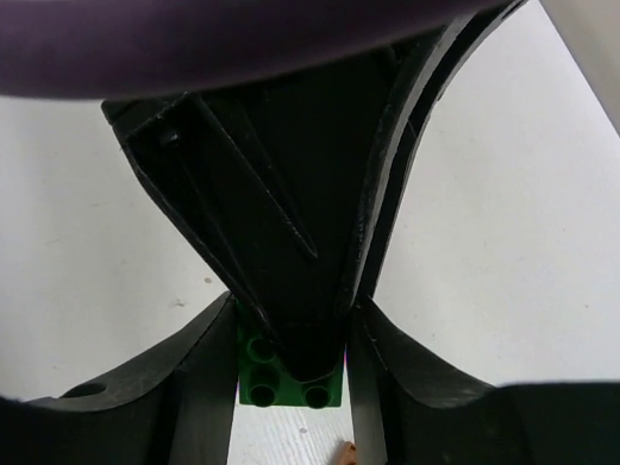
Pixel x=8, y=262 has a depth from the camera of 32.2 cm.
Pixel x=555, y=149 has a depth from the camera of 49.6 cm.
The real-world distance between pixel x=446, y=321 and pixel x=273, y=140 is approximately 32.2 cm.
From the lens, pixel x=116, y=403 is about 6.4 cm away.
The camera is separated from pixel x=331, y=346 by 12.9 cm.
